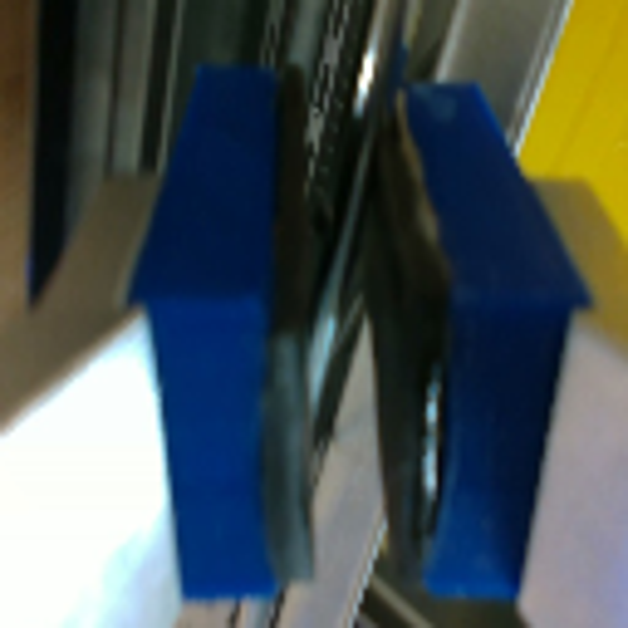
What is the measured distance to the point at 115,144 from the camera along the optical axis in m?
0.19

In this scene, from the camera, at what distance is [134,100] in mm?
182

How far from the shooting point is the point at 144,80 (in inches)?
7.07

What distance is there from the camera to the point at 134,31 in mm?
174
